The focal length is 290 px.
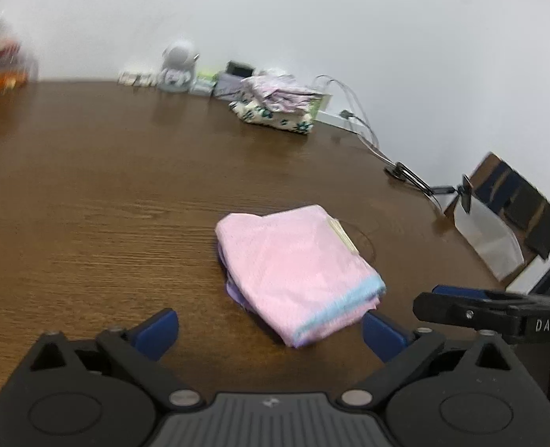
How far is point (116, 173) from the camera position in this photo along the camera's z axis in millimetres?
298

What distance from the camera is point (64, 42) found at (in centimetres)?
49.6

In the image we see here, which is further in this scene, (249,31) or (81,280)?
(249,31)

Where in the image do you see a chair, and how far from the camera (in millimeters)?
(508,210), 729 millimeters

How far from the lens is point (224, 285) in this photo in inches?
8.96

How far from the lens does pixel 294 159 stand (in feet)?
1.592

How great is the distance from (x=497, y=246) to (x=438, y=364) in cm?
79.0

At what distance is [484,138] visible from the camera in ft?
3.370

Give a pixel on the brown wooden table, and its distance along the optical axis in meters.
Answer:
(75, 202), 0.241 meters

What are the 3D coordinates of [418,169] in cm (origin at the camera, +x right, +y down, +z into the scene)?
(56.7, -22.2, 105.5)

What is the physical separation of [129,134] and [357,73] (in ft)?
2.235

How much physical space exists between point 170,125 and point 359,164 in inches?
14.81

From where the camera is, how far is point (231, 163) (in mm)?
401

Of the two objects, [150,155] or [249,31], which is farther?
[249,31]

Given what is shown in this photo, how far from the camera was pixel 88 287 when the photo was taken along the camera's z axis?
17.9 centimetres

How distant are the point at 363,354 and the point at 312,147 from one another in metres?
0.442

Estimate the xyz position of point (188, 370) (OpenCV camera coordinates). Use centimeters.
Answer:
(-5.4, 9.1, 16.0)

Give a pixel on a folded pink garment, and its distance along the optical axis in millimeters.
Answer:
[296, 269], 222 millimeters

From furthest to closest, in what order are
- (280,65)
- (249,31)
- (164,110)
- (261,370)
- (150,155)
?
1. (280,65)
2. (249,31)
3. (164,110)
4. (150,155)
5. (261,370)

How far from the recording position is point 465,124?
96.3cm
